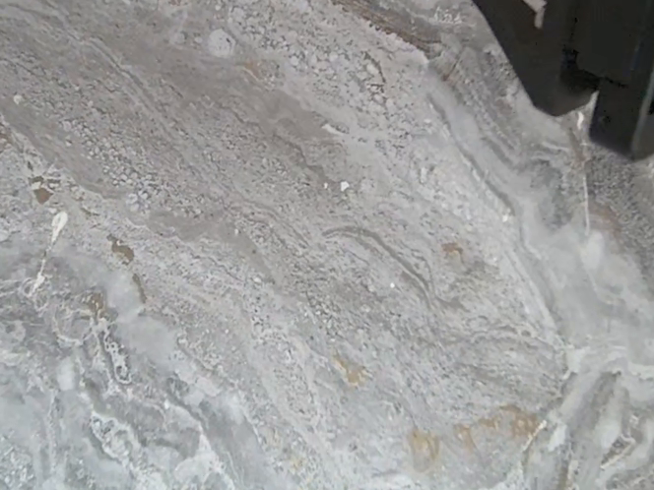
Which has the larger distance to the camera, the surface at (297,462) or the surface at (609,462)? The surface at (609,462).
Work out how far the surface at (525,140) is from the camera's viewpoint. Roughly 28.5 centimetres.
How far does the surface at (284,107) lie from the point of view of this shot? Roughly 25.2 centimetres.
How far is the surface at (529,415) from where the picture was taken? Roughly 28.6 centimetres.
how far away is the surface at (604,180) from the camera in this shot Roughly 29.6 centimetres.
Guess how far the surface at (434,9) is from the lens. Roughly 27.1 centimetres.
